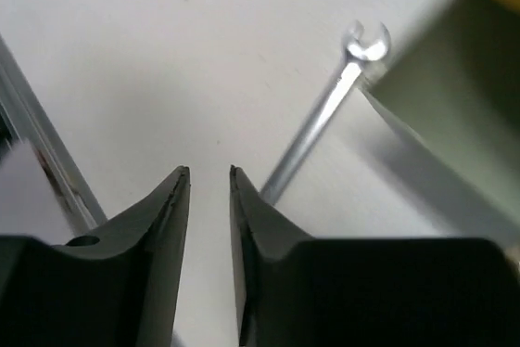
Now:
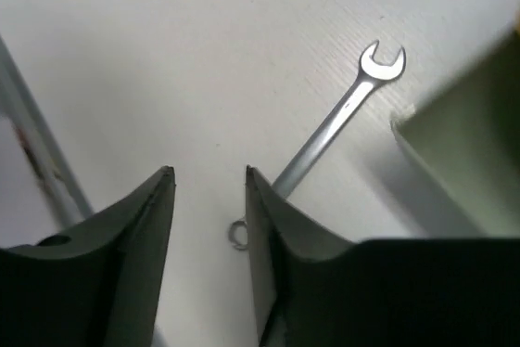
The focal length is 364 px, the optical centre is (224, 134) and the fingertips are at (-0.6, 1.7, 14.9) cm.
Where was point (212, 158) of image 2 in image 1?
[214, 155]
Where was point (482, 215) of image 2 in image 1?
[481, 178]
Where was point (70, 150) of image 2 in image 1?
[86, 166]
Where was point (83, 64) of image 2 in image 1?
[93, 82]
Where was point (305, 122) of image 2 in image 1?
[298, 110]
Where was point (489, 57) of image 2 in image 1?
[450, 10]
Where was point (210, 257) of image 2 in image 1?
[219, 255]
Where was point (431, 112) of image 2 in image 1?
[403, 70]
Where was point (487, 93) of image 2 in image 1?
[457, 49]
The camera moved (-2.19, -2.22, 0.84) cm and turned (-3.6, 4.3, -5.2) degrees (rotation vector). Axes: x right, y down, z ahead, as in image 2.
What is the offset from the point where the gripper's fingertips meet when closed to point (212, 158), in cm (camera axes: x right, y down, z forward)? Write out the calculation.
Same point in image 1: (214, 155)
Lens distortion: small
Without the rotation = (214, 155) rotated by (3.6, -4.3, 5.2) degrees = (186, 130)
Parallax in y = 130 - 158 = -28 px
Pixels from centre = 130 - 134 = -4 px
Depth = (focal length * move down - pixels from centre * move ahead) / parallax = (364 * (-2.22) - (-4) * 0.84) / (-28) = (-808.08 - (-3.36)) / (-28) = -804.72 / (-28) = 28.7 cm
Right of the camera = (x - centre x) * depth / focal length = (212 - 224) * 28.7 / 364 = -0.9 cm
Down from the camera = (y - centre y) * depth / focal length = (158 - 134) * 28.7 / 364 = 1.9 cm
From the fingertips = (right, down, depth) - fingertips = (-0.9, 1.9, 28.7) - (-0.6, 1.7, 14.9) = (-0.3, 0.2, 13.8) cm
Would the fingertips close on that exact spot? no
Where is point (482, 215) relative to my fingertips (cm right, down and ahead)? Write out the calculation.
Same point in image 1: (481, 178)
Lens distortion: small
Without the rotation = (481, 178) rotated by (3.6, -4.3, 5.2) degrees = (437, 174)
Parallax in x = 437 - 482 = -45 px
Pixels from centre = 437 - 224 = 213 px
Depth = (focal length * move right - pixels from centre * move ahead) / parallax = (364 * (-2.19) - 213 * 0.84) / (-45) = (-797.16 - 178.92) / (-45) = -976.08 / (-45) = 21.7 cm
Right of the camera: about 15.6 cm
Down from the camera: about 4.9 cm
From the fingertips = (right, down, depth) - fingertips = (15.6, 4.9, 21.7) - (-0.6, 1.7, 14.9) = (16.2, 3.2, 6.8) cm
Would the fingertips close on that exact spot? no
